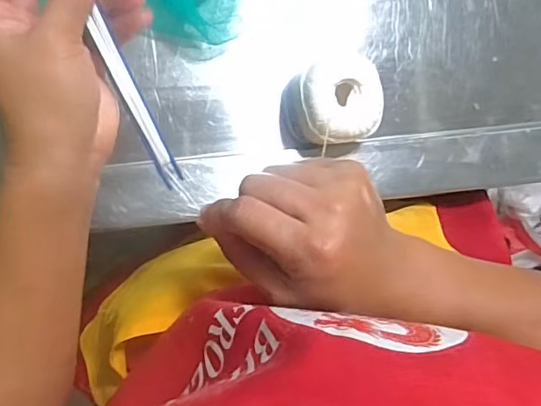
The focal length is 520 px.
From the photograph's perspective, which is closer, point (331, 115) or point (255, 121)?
point (331, 115)

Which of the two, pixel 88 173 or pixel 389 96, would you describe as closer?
pixel 88 173

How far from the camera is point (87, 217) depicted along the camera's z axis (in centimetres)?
27.5

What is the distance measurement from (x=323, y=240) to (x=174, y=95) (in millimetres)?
251

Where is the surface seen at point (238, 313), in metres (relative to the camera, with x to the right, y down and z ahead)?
(-0.018, 0.055, 0.276)

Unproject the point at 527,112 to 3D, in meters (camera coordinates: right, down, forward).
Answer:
(0.237, -0.089, 0.511)

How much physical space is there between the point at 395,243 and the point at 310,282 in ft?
0.195

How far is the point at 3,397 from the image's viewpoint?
0.266 m

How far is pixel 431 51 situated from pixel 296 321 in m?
0.349

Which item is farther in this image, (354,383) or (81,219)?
(81,219)

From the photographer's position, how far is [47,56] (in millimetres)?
224

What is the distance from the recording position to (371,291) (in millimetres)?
286

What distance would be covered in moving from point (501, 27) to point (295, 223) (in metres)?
0.374

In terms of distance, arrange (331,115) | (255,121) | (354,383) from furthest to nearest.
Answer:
1. (255,121)
2. (331,115)
3. (354,383)

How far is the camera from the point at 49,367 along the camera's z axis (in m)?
0.290

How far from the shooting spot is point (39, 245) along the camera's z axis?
0.249 metres

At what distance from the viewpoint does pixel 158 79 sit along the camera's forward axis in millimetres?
442

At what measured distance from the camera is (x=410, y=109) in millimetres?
492

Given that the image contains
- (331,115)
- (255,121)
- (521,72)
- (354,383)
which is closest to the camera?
(354,383)

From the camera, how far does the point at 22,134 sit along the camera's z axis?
22.8 centimetres

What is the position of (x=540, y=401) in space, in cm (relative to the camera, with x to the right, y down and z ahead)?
(9.9, 7.3, 21.8)

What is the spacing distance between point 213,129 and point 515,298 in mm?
260

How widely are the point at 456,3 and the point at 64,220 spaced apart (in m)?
0.422
